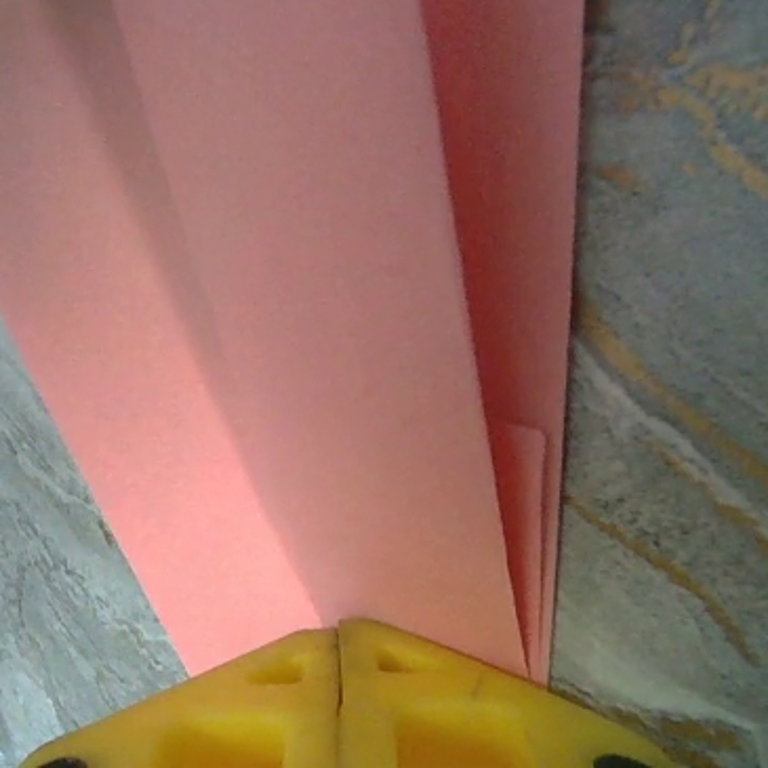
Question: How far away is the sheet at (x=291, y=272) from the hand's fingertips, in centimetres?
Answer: 4.5 cm.

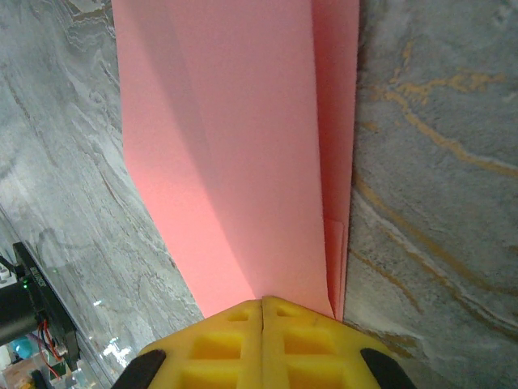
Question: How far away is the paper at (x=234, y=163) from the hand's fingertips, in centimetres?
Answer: 4.5 cm.

